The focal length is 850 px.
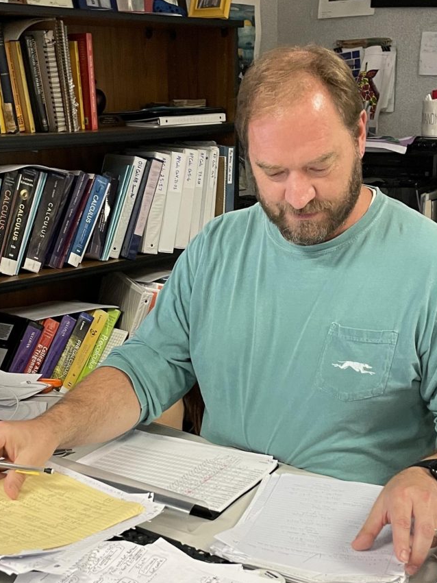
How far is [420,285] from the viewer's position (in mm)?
1370

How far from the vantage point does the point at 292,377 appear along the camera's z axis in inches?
56.5

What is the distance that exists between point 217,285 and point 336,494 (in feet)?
1.65

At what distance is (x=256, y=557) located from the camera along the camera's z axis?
1031 mm

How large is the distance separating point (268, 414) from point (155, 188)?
111 cm

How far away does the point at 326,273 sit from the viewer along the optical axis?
144 centimetres

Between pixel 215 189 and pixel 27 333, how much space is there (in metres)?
0.75

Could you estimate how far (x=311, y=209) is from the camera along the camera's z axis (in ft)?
4.57

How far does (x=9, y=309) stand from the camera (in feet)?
7.71

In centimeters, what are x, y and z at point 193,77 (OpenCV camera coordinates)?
(-8, -68, 270)

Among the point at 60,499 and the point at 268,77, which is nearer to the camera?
the point at 60,499

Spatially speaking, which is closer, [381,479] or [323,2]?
[381,479]

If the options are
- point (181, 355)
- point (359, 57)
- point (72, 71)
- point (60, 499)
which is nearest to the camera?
point (60, 499)

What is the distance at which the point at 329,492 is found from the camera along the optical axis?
1198 millimetres

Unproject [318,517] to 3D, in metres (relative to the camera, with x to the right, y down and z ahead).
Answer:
(0.13, 0.30, 1.13)

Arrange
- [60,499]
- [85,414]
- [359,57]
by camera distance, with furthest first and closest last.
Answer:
[359,57], [85,414], [60,499]

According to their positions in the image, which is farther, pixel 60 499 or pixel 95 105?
pixel 95 105

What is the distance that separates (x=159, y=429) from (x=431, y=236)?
0.58 m

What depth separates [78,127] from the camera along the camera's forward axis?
223 cm

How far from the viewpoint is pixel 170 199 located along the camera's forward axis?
2453 mm

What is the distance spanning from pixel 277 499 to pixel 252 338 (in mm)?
373

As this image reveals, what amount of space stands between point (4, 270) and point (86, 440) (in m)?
0.89

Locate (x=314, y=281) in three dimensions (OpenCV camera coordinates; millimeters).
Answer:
(164, -17, 1445)
